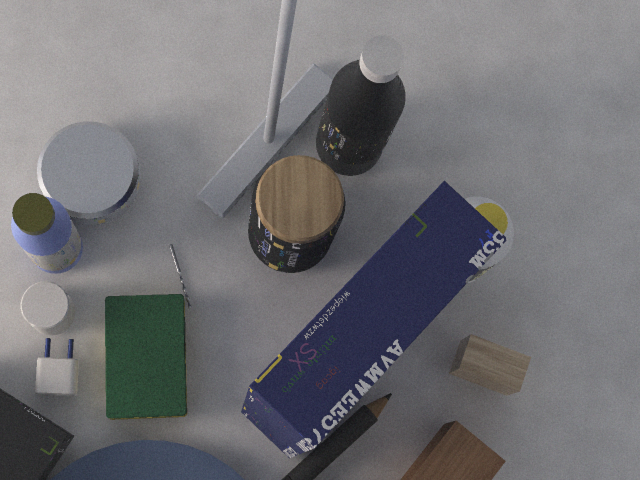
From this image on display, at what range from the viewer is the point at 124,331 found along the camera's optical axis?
40.95 inches

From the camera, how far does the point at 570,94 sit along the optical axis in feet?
3.739

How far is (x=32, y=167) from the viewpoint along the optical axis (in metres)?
1.086

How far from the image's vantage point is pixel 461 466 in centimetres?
101.0

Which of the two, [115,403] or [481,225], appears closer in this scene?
[481,225]

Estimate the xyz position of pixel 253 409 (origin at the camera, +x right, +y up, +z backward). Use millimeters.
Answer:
(-49, -125, -922)

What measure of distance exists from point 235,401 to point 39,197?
25.1cm

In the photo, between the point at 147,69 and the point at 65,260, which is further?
the point at 147,69

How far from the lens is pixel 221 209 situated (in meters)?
1.081

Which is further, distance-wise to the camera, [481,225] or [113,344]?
[113,344]

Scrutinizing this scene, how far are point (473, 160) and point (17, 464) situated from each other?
0.470m

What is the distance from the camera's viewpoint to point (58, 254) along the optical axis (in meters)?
0.999

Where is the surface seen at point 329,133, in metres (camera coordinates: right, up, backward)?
(0.008, 0.087, -1.025)

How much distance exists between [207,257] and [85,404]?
16.1 centimetres

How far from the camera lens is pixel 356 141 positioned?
3.281 ft

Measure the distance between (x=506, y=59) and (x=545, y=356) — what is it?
272 mm

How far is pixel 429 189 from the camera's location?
1112 mm

